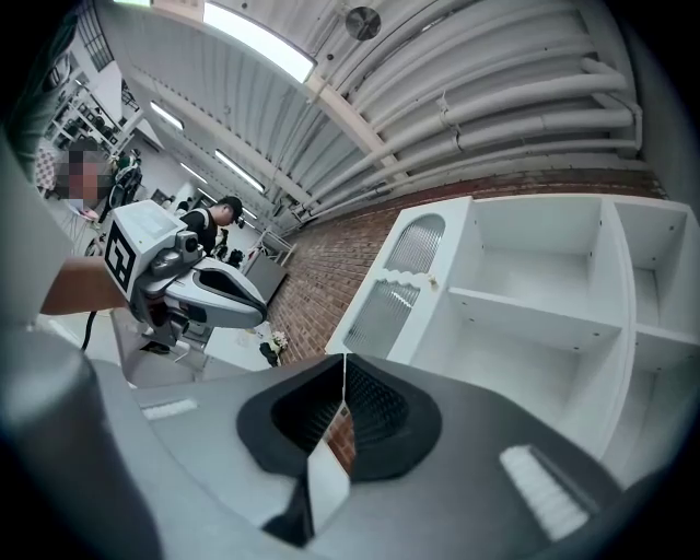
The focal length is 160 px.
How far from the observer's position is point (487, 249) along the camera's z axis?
1.792 ft

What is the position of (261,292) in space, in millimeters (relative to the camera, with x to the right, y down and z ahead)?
(-1349, 277, 2447)

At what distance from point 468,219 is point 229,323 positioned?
612 mm

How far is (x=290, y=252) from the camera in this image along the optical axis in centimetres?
327.5

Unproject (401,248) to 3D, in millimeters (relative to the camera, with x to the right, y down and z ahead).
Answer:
(197, -95, 581)

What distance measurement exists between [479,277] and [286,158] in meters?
3.059

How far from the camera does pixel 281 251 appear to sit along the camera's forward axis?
3.636 m

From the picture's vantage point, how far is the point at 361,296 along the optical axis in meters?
0.594

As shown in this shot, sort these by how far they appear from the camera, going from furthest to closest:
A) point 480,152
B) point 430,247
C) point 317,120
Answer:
point 317,120 > point 480,152 > point 430,247

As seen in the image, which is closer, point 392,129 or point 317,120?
point 392,129

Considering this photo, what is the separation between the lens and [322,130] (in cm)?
157.1

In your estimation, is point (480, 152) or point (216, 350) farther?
point (216, 350)

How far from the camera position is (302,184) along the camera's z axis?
2874mm

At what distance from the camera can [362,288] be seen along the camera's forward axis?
0.614 m

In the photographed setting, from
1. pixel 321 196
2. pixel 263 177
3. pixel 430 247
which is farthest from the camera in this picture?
pixel 263 177

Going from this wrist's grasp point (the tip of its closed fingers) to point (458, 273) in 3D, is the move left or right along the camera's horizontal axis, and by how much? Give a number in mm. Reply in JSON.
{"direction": "right", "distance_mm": 316}

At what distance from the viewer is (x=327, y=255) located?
1925 millimetres

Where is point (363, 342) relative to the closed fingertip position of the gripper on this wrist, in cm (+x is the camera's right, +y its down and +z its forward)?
(5.7, 15.9, 39.0)

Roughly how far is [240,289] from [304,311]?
4.947ft

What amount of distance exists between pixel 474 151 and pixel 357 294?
1138 millimetres

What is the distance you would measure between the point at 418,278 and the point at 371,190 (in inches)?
55.46

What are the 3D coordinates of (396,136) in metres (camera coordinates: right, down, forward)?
(0.444, -1.262, 1.219)

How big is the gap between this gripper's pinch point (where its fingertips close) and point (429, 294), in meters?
0.357

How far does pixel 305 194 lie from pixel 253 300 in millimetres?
3415

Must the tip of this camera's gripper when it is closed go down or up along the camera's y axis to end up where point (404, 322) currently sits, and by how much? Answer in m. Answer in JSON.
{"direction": "down", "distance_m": 0.076}

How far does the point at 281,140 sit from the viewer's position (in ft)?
6.511

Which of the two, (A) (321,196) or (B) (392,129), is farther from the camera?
(A) (321,196)
